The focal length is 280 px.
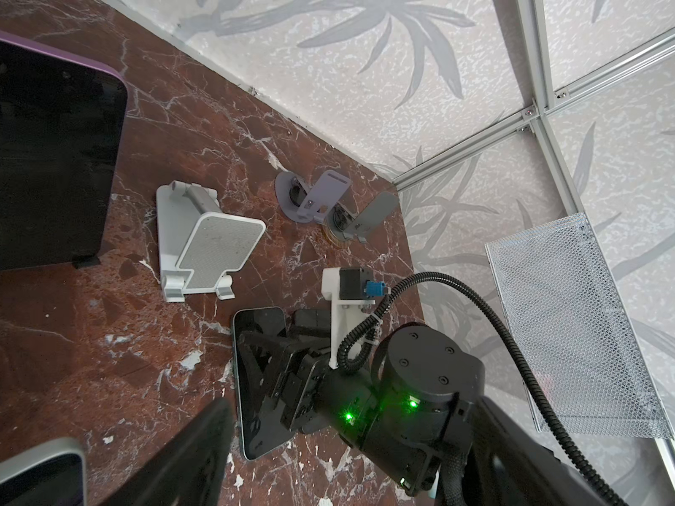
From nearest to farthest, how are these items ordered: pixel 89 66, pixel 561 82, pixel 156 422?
pixel 89 66, pixel 156 422, pixel 561 82

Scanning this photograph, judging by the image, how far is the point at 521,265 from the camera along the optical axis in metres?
0.571

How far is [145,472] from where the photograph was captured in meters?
0.066

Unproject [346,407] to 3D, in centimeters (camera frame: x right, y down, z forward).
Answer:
(0.9, 12.6, 24.9)

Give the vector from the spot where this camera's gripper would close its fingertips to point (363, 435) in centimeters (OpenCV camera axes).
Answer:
(1.8, 9.2, 14.4)

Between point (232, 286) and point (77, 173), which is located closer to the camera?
point (77, 173)

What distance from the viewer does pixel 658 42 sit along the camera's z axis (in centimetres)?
49.7

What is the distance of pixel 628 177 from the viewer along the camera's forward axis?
0.529 metres

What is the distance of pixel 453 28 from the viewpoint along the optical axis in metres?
0.453

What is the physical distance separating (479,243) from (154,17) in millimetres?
728

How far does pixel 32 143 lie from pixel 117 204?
0.409 feet

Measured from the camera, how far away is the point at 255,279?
37.2 cm

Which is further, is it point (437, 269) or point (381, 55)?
point (437, 269)

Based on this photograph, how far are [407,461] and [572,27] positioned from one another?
67.5 centimetres

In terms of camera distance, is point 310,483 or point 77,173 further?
point 310,483

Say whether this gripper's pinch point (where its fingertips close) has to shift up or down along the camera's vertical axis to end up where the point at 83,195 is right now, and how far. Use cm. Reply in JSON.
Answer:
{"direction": "up", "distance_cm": 8.7}

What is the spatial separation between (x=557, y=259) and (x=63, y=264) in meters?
0.710

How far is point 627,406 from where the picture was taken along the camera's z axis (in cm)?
44.7

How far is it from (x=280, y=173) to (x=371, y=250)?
253mm

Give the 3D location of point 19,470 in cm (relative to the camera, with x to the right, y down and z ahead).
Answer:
(-11.2, 7.2, 10.7)

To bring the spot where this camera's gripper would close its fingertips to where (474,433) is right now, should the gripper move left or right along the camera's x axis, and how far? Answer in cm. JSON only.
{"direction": "right", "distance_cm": 4.0}

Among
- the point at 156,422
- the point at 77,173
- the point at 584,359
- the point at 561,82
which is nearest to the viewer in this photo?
the point at 77,173

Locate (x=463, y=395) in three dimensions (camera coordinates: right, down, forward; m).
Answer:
(0.080, 0.084, 0.176)

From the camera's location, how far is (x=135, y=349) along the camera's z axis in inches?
10.29

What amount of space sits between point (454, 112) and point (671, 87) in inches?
15.21

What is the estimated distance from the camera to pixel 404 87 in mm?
548

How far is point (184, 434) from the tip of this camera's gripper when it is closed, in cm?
4.8
